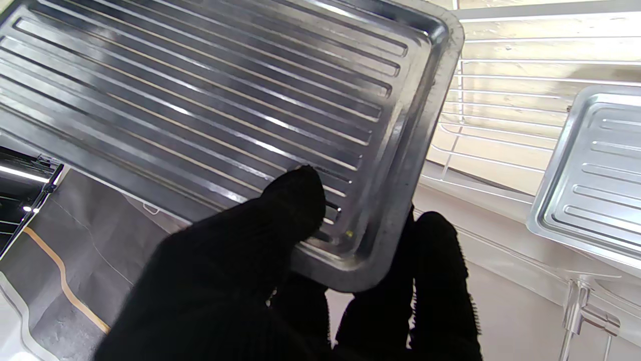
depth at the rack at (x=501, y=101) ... 36.5 cm.
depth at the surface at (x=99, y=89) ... 13.5 cm.
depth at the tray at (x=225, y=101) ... 13.1 cm.
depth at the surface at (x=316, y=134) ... 12.6 cm.
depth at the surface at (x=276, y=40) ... 14.4 cm.
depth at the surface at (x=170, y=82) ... 13.5 cm.
